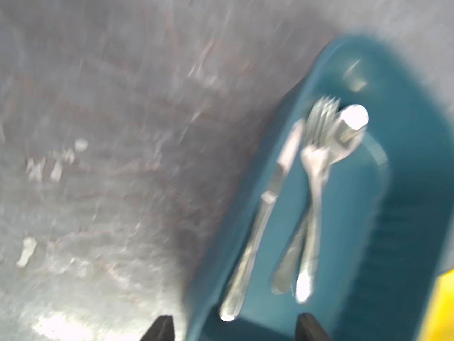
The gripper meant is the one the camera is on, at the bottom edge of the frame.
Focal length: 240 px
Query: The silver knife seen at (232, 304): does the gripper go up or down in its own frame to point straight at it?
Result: down
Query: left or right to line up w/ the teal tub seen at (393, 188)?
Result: right
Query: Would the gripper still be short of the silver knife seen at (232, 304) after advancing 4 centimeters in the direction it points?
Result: Yes.
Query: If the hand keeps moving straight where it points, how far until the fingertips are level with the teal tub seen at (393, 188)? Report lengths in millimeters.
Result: 152
